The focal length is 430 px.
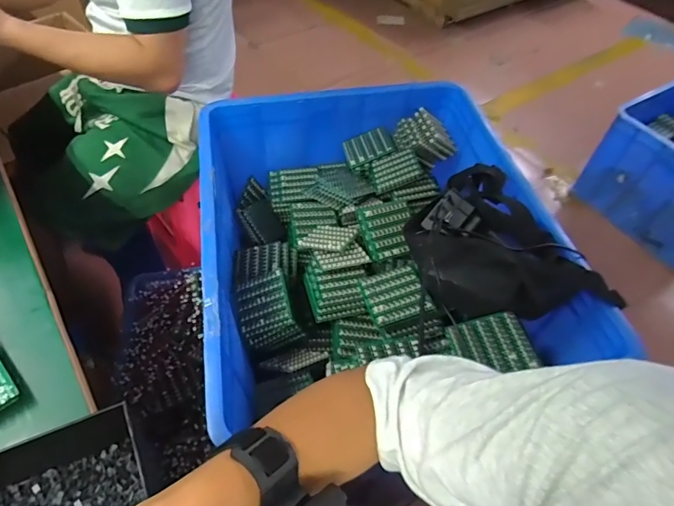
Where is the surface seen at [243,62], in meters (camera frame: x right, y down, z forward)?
(-0.525, -1.070, 2.419)

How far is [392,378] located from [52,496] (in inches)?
10.52

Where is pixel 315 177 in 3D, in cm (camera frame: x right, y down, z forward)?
(-4.1, -14.1, 81.0)

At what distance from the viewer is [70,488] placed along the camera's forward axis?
0.32 meters

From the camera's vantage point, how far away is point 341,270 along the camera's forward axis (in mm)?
670

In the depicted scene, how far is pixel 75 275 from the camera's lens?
90.4 centimetres

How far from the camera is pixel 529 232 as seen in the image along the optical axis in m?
0.58

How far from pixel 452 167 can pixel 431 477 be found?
626 millimetres

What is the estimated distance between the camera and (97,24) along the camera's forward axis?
33.60 inches

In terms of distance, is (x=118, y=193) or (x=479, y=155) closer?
(x=479, y=155)

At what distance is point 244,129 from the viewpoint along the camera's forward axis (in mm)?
812

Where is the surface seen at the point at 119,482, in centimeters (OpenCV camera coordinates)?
(-16.8, 17.7, 33.2)

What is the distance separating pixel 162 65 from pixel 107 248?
0.43 metres

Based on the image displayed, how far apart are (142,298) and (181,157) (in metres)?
0.31

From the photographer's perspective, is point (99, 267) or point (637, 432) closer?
point (637, 432)

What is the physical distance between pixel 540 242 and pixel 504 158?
17.7cm

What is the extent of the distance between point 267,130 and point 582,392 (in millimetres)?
729

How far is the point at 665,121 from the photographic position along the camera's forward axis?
166.1 cm

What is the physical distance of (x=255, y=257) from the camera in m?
0.74

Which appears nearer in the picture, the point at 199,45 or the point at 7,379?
the point at 7,379

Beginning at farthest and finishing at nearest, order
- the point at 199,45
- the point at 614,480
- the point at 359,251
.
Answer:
the point at 199,45
the point at 359,251
the point at 614,480

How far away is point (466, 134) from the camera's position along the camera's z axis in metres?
0.79

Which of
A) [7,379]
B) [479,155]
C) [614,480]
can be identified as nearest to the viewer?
[614,480]
